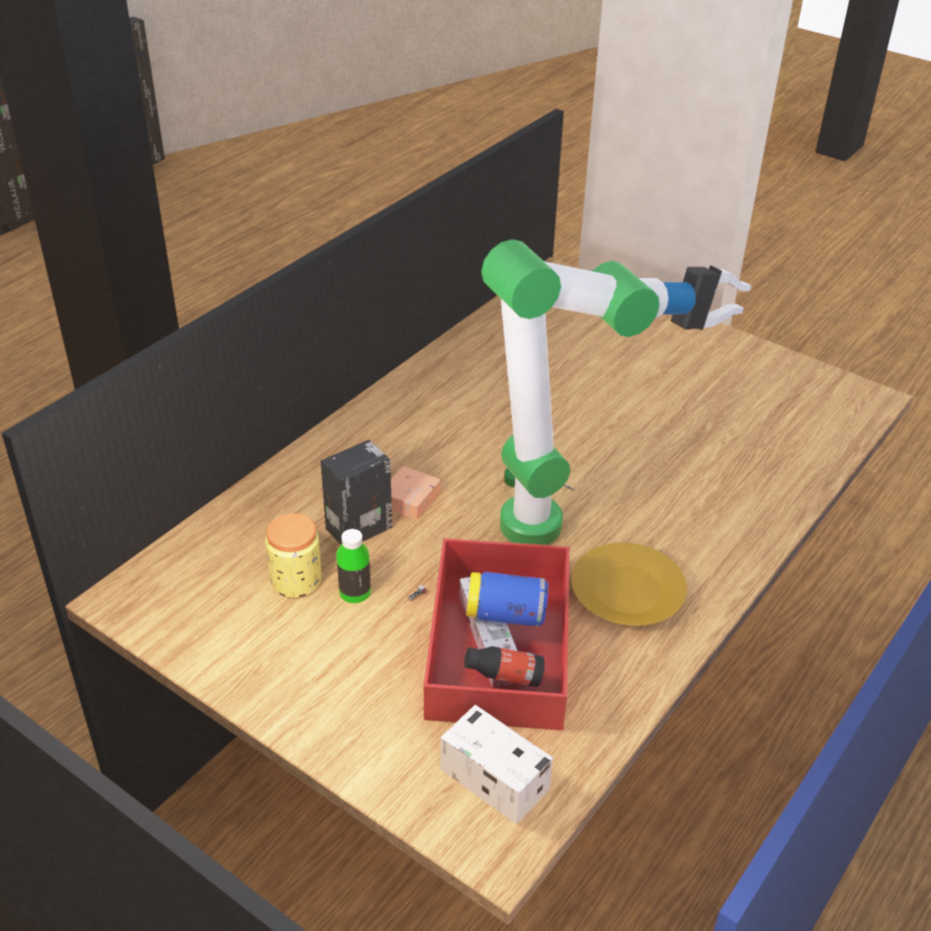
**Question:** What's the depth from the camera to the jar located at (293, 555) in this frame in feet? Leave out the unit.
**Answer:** 6.0

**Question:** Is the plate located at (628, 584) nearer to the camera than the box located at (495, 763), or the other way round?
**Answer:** box

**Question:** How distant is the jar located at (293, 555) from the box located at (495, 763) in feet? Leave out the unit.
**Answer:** 1.5

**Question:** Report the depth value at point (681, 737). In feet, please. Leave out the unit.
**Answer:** 8.1

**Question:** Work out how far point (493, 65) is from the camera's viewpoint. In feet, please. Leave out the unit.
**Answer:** 16.7

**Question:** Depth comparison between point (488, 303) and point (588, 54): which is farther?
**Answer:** point (588, 54)

